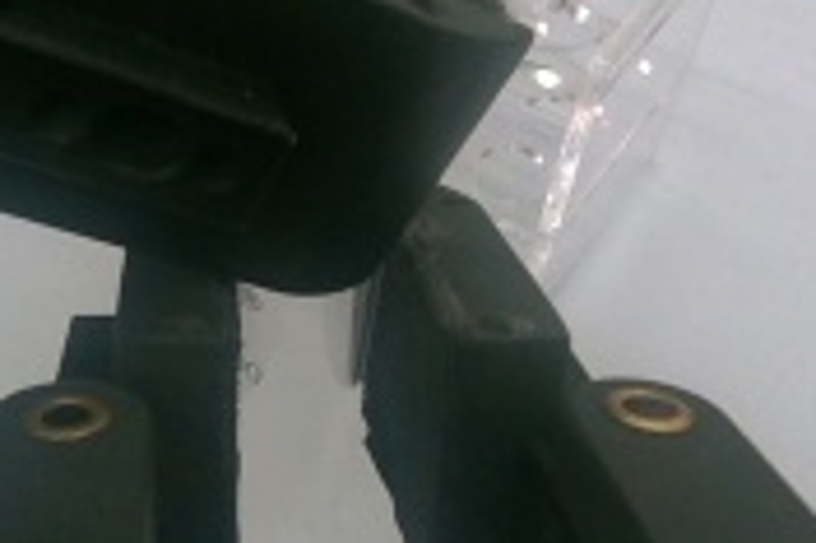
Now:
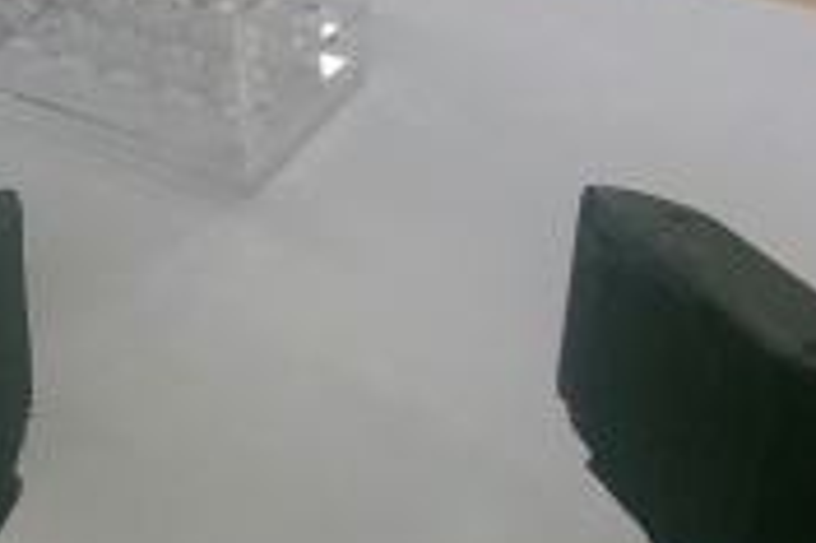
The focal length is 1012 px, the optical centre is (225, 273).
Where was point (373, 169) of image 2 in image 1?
[693, 316]
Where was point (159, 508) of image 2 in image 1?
out of view
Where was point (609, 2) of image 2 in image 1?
out of view
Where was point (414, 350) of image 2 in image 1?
out of view
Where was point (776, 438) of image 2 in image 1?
on the gripper
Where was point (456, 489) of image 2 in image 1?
out of view
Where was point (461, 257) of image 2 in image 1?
out of view
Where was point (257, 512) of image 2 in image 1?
out of view
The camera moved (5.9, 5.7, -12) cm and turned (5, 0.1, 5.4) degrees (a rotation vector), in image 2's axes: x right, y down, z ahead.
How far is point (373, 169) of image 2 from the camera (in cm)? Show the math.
Match in image 1: (693, 316)
Lens distortion: small
Without the rotation = (693, 316) rotated by (-5, -0.1, -5.4) degrees = (700, 360)
Disparity in x = 700 - 373 = 327 px
Pixels from centre = 700 - 225 = 475 px
Depth = (focal length * move right - pixels from centre * move ahead) / disparity = (1012 * 5.9 - 475 * (-12)) / 327 = (5970.8 - (-5700)) / 327 = 11670.8 / 327 = 35.7 cm
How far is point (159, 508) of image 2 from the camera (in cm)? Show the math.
Match in image 1: out of view, so can't triangulate
Depth by eye: about 25.7 cm
